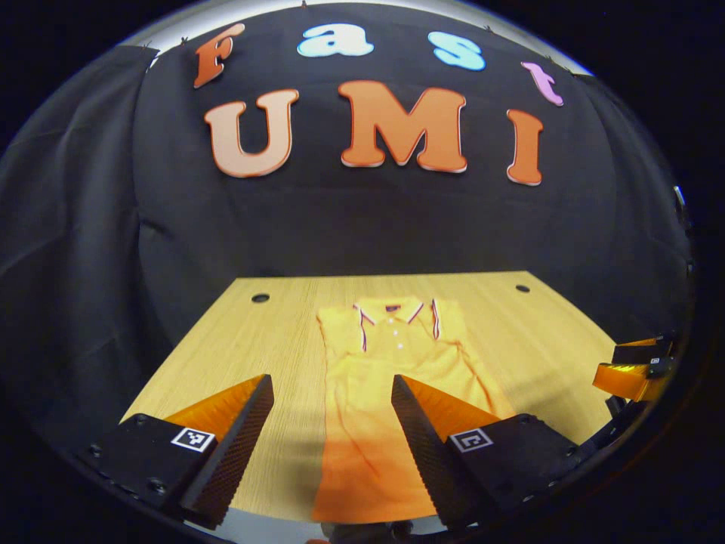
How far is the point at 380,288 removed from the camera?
705mm

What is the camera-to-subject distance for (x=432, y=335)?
1.565 ft

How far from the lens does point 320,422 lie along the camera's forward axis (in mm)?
277

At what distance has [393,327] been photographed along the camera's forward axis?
1.661 feet

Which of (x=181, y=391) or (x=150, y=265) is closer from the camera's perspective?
(x=181, y=391)

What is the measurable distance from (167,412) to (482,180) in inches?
38.53

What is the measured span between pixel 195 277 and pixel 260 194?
0.40m

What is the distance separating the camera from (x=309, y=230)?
0.70 meters

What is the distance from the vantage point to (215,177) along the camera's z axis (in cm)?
60.0

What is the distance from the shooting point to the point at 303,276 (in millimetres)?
770

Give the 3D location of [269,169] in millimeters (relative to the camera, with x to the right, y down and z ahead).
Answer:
(-260, -341, 605)

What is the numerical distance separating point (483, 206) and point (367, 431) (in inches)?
28.70

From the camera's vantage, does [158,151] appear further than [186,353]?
Yes

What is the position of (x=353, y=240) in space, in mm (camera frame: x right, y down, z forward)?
(-27, -106, 715)

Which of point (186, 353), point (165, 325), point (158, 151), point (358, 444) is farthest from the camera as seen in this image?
point (165, 325)

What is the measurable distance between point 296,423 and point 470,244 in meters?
0.72

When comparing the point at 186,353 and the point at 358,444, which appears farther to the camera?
the point at 186,353

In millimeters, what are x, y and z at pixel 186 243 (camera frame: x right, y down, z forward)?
(-584, -113, 647)

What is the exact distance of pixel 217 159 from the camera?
574 millimetres

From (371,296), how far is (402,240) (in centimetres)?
21.6

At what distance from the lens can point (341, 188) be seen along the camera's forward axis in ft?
2.11

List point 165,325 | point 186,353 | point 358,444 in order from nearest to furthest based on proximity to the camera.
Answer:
1. point 358,444
2. point 186,353
3. point 165,325

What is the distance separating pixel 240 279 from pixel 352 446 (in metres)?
0.69
